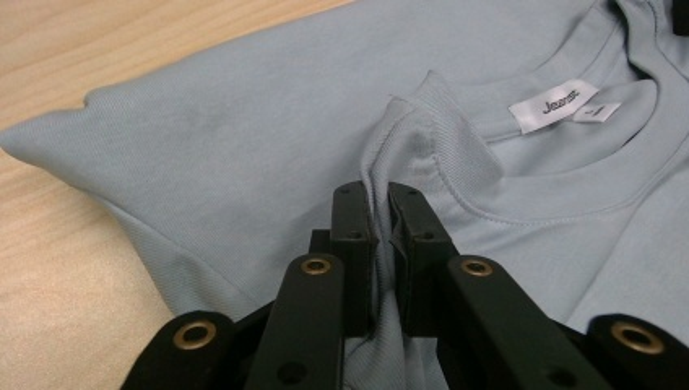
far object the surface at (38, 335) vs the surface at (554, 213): the surface at (554, 213)
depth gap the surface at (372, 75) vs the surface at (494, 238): 0.049 meters
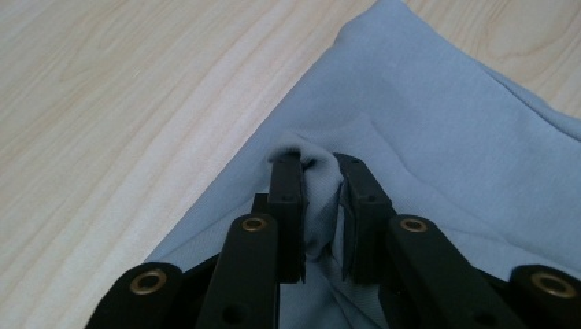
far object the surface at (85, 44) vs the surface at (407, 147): the surface at (85, 44)
